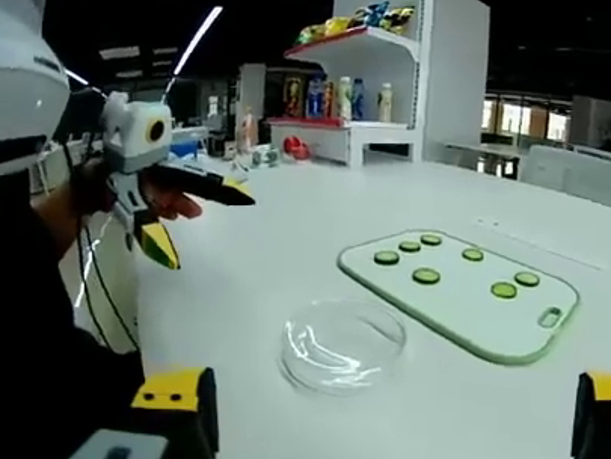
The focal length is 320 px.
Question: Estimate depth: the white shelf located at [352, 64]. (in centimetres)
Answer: 147.7 cm

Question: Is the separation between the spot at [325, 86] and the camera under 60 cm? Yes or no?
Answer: no

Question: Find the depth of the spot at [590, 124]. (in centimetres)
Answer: 375.5 cm

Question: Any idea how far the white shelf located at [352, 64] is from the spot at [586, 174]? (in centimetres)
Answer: 122.5 cm

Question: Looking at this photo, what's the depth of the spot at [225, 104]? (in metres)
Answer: 6.542 m

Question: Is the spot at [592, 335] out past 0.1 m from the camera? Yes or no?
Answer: yes

